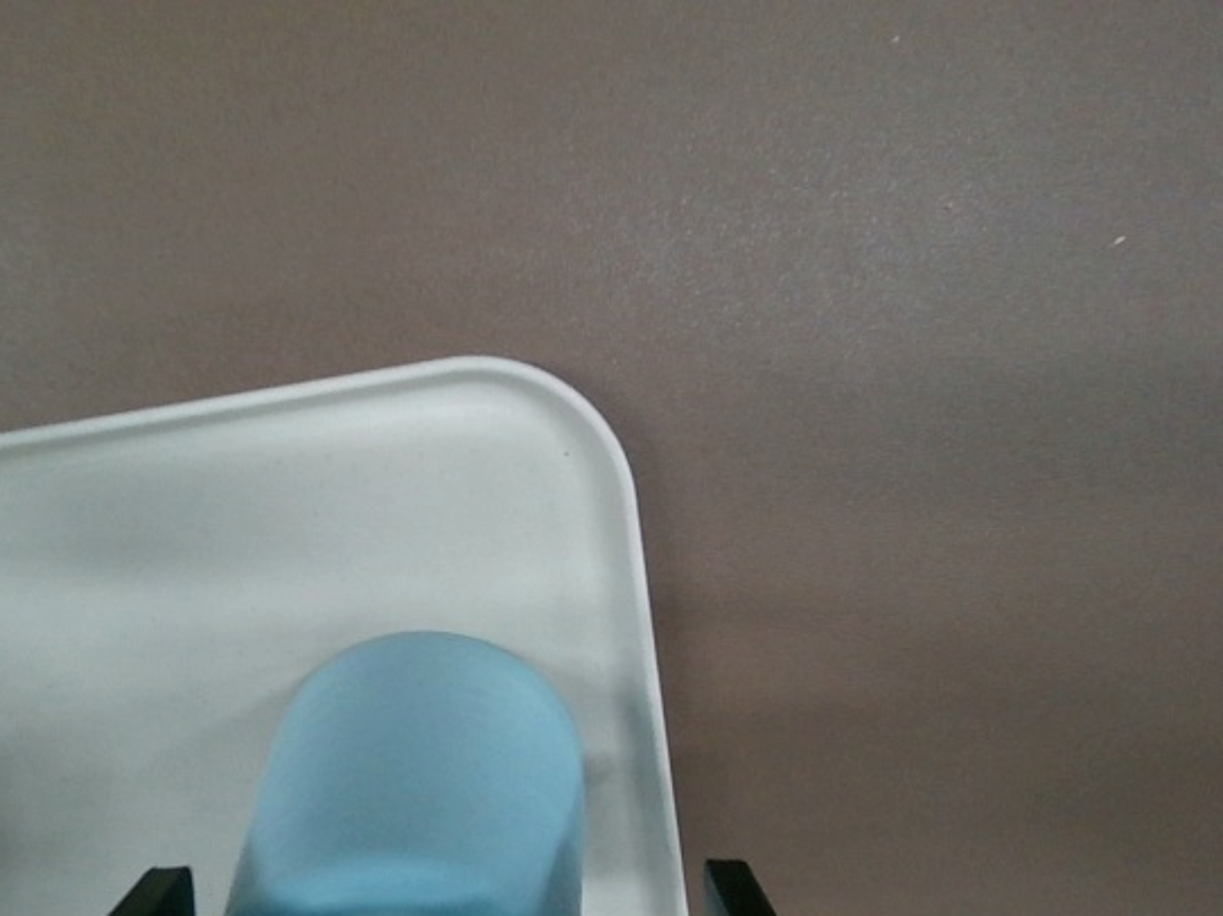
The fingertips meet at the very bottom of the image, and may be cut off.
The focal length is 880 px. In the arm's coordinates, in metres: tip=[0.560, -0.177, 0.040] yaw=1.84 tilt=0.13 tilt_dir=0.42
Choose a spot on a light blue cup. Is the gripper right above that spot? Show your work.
Light blue cup: pixel (423, 881)
Going straight down, the gripper lands at: (453, 882)
Offset right in the picture ~ -0.002 m
Offset up in the picture ~ 0.024 m
Picture right, in the arm's axes = (cos(yaw), sin(yaw)) = (cos(1.84), sin(1.84)) = (-0.266, 0.964)
Picture up, in the arm's axes = (-sin(yaw), cos(yaw)) = (-0.964, -0.266)
Move = offset right * picture right + offset up * picture up = -0.002 * (-0.266, 0.964) + 0.024 * (-0.964, -0.266) = (-0.023, -0.008) m
New position = tip + move = (0.560, -0.177) + (-0.023, -0.008) = (0.537, -0.185) m
Length of the move = sqrt((-0.023)**2 + (-0.008)**2) = 0.024 m
Lined up (within 0.02 m)? 0.024 >= 0.02, so no
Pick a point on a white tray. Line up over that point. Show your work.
White tray: pixel (118, 565)
Going straight down, the gripper lands at: (453, 882)
Offset right in the picture ~ -0.075 m
Offset up in the picture ~ 0.053 m
Picture right, in the arm's axes = (cos(yaw), sin(yaw)) = (cos(1.84), sin(1.84)) = (-0.266, 0.964)
Picture up, in the arm's axes = (-sin(yaw), cos(yaw)) = (-0.964, -0.266)
Move = offset right * picture right + offset up * picture up = -0.075 * (-0.266, 0.964) + 0.053 * (-0.964, -0.266) = (-0.031, -0.086) m
New position = tip + move = (0.560, -0.177) + (-0.031, -0.086) = (0.529, -0.263) m
Length of the move = sqrt((-0.031)**2 + (-0.086)**2) = 0.091 m
Lined up already (within 0.02 m)? 0.091 >= 0.02, so no
